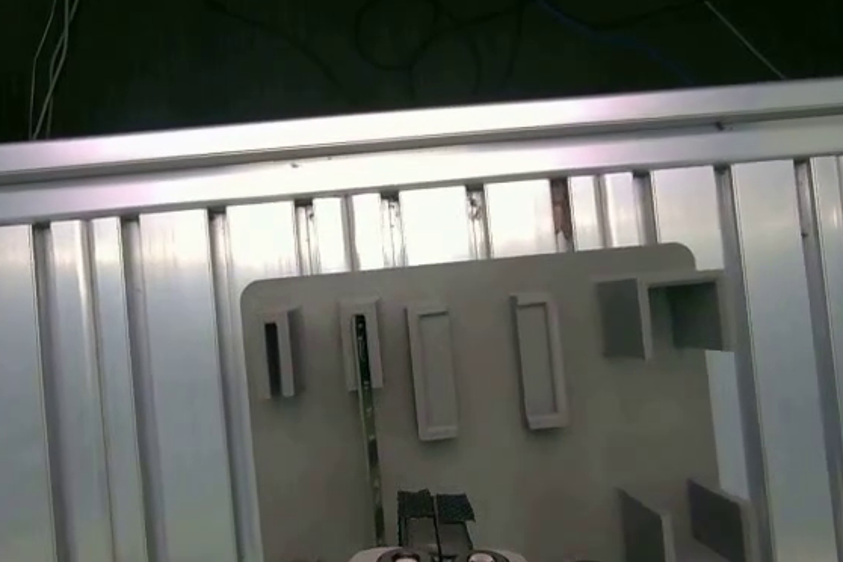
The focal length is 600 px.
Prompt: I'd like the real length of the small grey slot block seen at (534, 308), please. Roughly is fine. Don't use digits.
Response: six centimetres

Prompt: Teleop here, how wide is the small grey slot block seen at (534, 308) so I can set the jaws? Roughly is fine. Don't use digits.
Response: two centimetres

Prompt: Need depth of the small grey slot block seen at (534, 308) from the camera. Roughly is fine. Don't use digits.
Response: twenty-six centimetres

